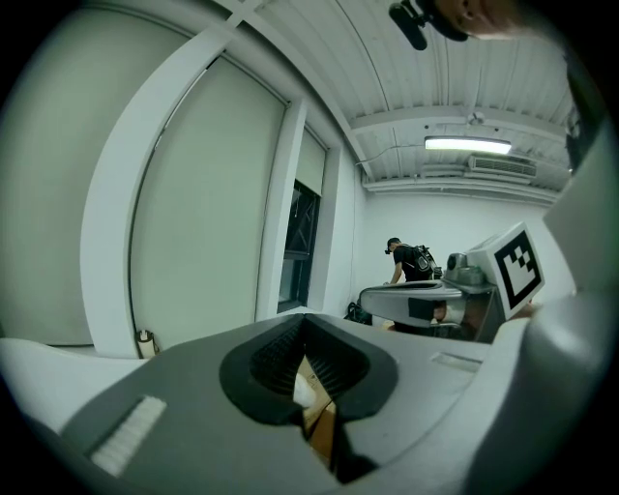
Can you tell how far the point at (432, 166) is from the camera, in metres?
About 1.934 m from the camera.

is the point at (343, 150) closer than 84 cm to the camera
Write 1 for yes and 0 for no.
0

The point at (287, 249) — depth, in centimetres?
Roughly 167.8 cm.

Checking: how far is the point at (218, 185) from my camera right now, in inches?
I'd say 31.6 in.

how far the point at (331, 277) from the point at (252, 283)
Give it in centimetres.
Somewhere around 99.9 cm.

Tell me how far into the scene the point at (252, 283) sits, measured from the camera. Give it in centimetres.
It's 108.1 cm away.

